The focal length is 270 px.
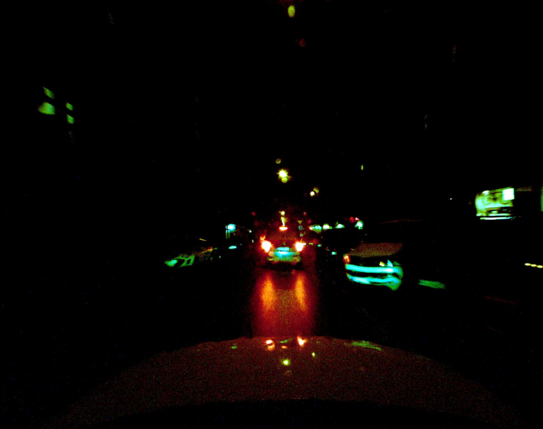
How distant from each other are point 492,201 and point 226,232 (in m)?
29.6

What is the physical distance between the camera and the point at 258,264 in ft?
48.1

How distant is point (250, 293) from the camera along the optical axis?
7386 mm

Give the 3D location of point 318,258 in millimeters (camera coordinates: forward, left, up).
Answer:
(17488, -3007, -2790)

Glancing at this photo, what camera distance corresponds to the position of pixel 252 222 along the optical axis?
72649mm

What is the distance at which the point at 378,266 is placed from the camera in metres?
6.57

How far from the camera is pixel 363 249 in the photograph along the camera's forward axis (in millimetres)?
7234

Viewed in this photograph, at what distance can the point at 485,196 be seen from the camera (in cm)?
1655

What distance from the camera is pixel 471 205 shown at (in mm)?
16967

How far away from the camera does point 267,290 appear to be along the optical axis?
762cm

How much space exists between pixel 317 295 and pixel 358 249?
1.76 metres

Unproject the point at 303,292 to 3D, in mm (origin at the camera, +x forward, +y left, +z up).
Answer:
(7176, -860, -2045)

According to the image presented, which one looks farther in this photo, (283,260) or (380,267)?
(283,260)

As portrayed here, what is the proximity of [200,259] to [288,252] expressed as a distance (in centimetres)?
423

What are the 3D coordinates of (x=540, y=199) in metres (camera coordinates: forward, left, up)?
(12.47, -12.50, 0.68)

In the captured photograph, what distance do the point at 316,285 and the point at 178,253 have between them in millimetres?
6662

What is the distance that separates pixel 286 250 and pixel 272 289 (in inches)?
206

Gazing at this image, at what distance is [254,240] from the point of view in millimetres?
40209

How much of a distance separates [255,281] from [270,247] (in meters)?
4.16
